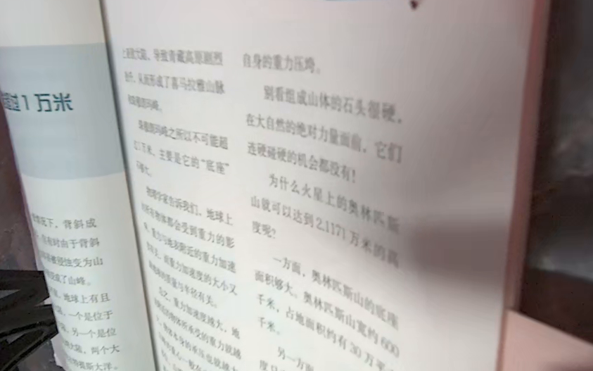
**Question:** Depth check: which is nearer the camera, the spot at (387,337) or the spot at (222,62)?
**Answer:** the spot at (387,337)

**Question:** What depth does the camera see the spot at (128,362) at? Roughly is fine. Write numbers in words.
**Answer:** twenty-three centimetres

**Question:** Does the spot at (221,82) appear closer to the camera than the spot at (385,257) in this picture? Reply YES or NO.
**Answer:** NO

